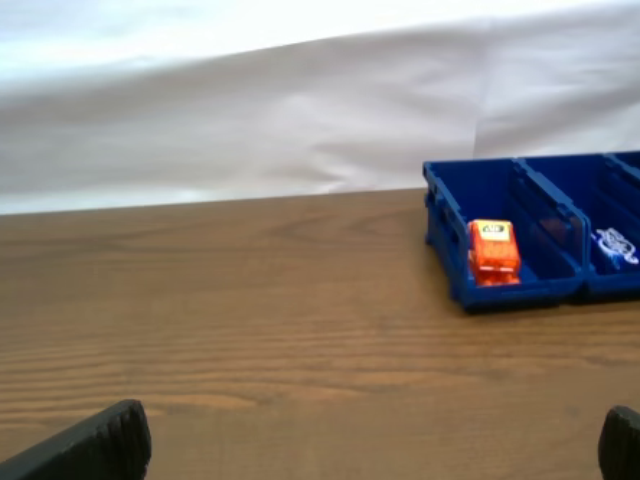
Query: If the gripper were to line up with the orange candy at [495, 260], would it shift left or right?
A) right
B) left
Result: A
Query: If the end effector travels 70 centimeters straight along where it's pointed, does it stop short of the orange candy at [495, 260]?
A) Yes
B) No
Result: B
